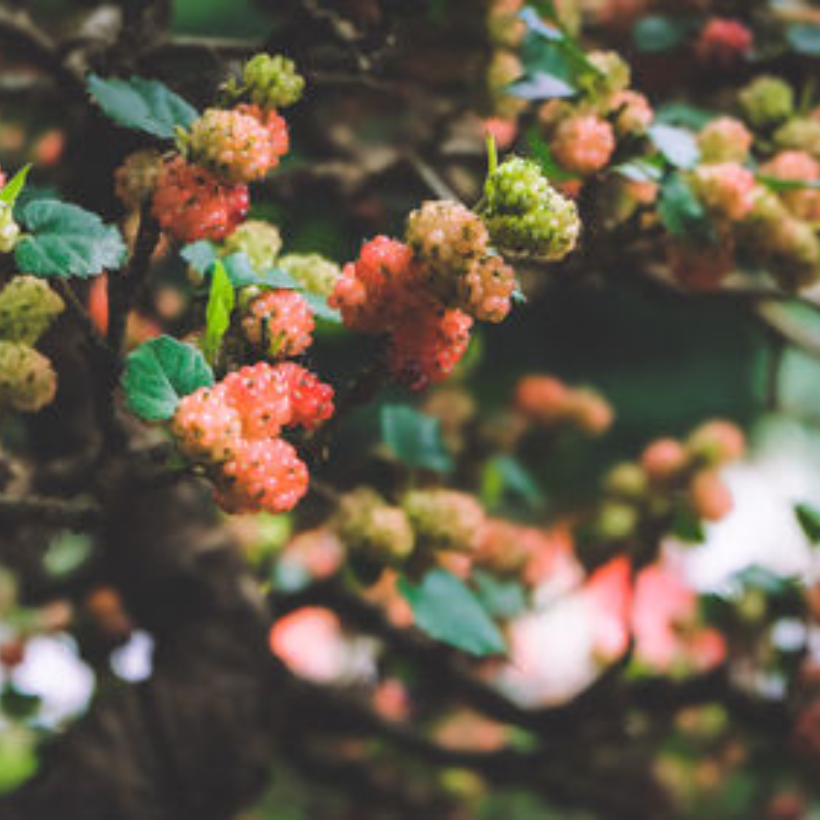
Q1. Next, the distance between the ripening fruit at column 527, row 213 and the cluster of red berries at column 425, row 292. Use cm. Format: JSON
A1. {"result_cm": 1.7}

Q2. what length is the berry cluster at column 219, row 155
Use cm. Format: JSON
A2. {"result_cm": 2.9}

Q3. the cluster of red berries at column 425, row 292, width
Use cm. Format: JSON
A3. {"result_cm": 2.3}

Q4. Estimate how far from the lens the serrated leaf at column 141, row 106 is. Use cm. Format: JSON
A4. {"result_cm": 19.6}

Q5. is the green leaf at column 68, row 242 thinner than 2 centimeters across
Format: JSON
A5. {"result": true}

Q6. Depth to the cluster of red berries at column 425, row 292, please. Use cm. Format: JSON
A6. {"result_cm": 18.6}

Q7. open gripper how much for the ripening fruit at column 527, row 213? Use cm. Format: JSON
A7. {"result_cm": 1.5}

Q8. I want to know how far the berry cluster at column 219, row 155 is from the green leaf at column 68, row 242. Use cm. Format: JSON
A8. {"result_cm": 2.4}

